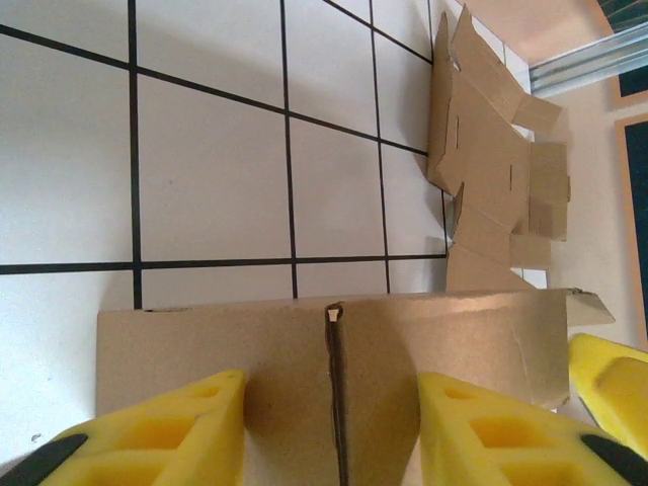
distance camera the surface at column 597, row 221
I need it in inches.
It's about 23.3 inches away.

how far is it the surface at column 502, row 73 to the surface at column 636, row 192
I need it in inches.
approx 10.5 inches

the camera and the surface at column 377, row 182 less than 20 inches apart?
Yes.

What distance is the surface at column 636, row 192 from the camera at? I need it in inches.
Approximately 22.1 inches.

